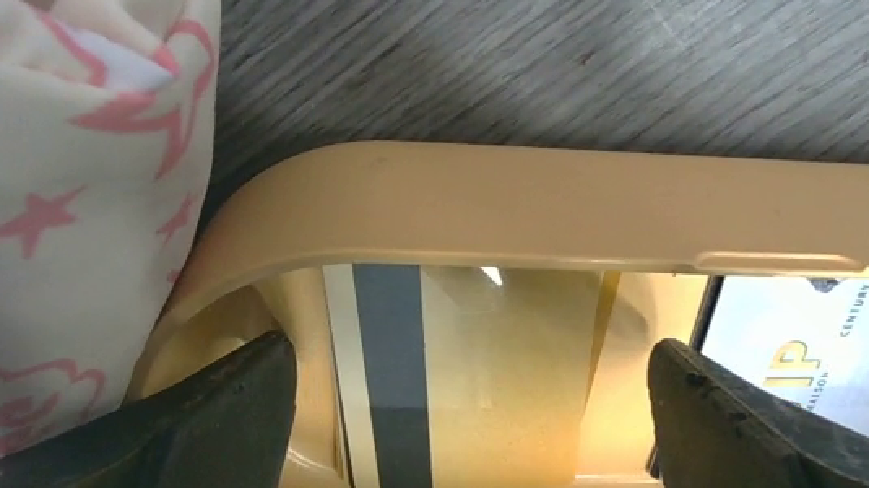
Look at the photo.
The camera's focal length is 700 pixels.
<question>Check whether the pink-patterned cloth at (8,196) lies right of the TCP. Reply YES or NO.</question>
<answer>NO</answer>
